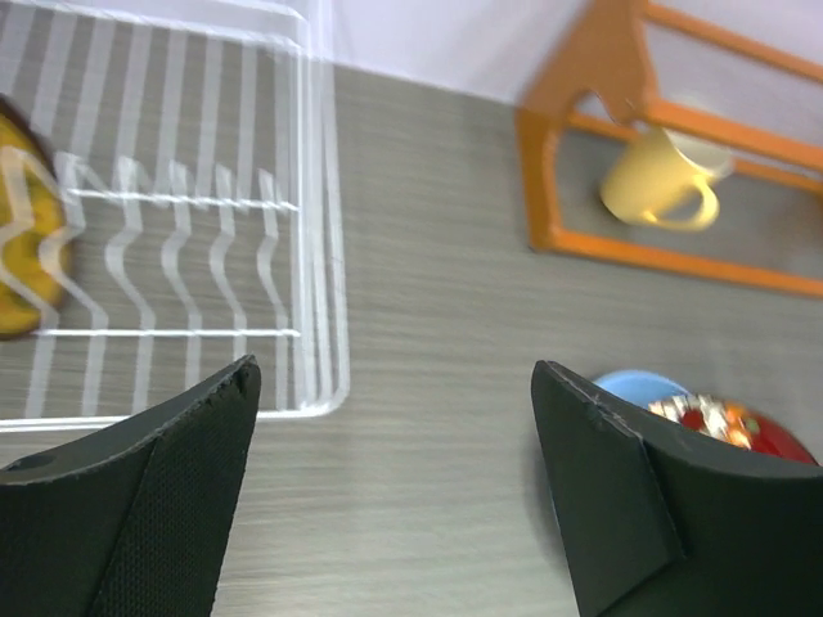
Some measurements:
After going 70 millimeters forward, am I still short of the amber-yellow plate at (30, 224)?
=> yes
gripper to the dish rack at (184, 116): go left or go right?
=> With respect to the fingers, the dish rack at (184, 116) is located on the left.
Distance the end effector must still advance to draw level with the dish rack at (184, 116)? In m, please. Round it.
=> The approach depth from the fingertips to the dish rack at (184, 116) is about 0.33 meters.
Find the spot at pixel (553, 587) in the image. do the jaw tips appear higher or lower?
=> The jaw tips are higher in the image.
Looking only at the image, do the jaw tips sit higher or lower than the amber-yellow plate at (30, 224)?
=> In the image, the jaw tips appear lower than the amber-yellow plate at (30, 224).
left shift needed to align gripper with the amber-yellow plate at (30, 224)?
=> yes
